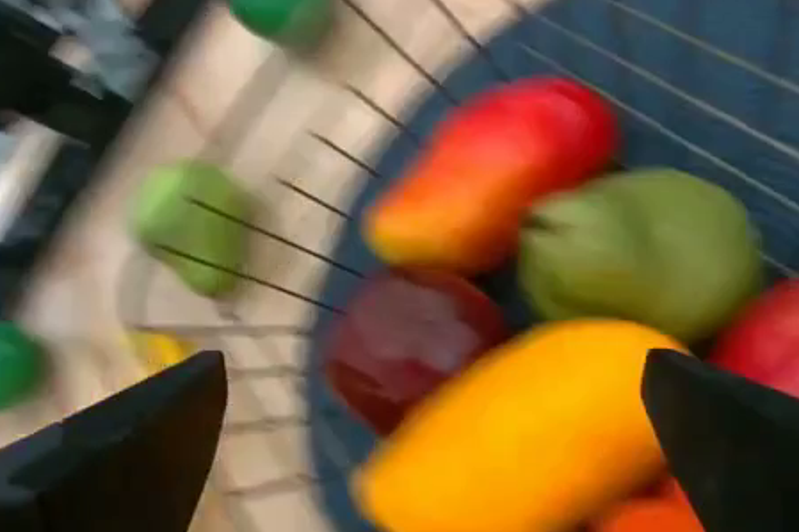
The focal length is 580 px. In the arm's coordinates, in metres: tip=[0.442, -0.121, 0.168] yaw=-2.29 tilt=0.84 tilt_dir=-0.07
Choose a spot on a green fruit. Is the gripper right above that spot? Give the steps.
Green fruit: at (643, 242)
Spot straight below the gripper: (563, 396)
Offset right in the picture ~ 0.026 m
Offset up in the picture ~ 0.048 m
Picture right, in the arm's axes = (cos(yaw), sin(yaw)) = (cos(-2.29), sin(-2.29)) = (-0.659, -0.752)
Picture up, in the arm's axes = (-sin(yaw), cos(yaw)) = (0.752, -0.659)
Move = offset right * picture right + offset up * picture up = 0.026 * (-0.659, -0.752) + 0.048 * (0.752, -0.659) = (0.019, -0.051) m
Target = tip + move = (0.442, -0.121) + (0.019, -0.051) = (0.461, -0.172) m
Length of the move = sqrt(0.019**2 + (-0.051)**2) = 0.054 m
Lined up (within 0.02 m)? 0.054 >= 0.02, so no
